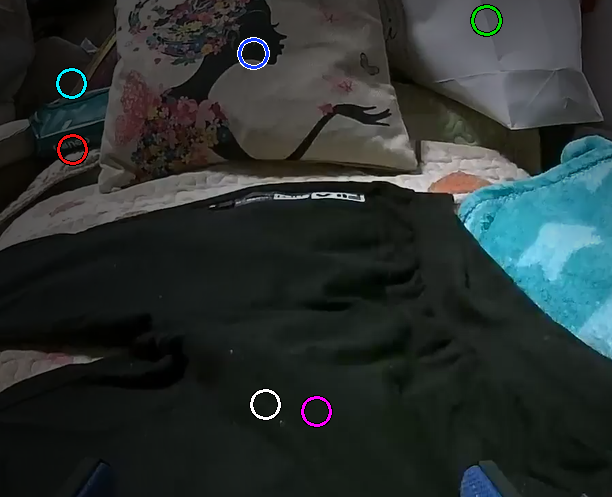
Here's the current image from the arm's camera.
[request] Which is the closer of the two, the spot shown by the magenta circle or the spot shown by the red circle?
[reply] the spot shown by the magenta circle
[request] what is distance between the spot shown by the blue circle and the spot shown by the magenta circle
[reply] around 388 mm
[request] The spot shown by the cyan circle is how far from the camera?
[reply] around 750 mm
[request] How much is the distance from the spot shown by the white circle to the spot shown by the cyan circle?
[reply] around 847 mm
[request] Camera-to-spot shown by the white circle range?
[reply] around 212 mm
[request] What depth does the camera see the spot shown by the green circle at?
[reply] around 434 mm
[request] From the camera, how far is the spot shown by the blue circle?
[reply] around 437 mm
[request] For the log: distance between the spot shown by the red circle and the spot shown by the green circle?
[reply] around 576 mm
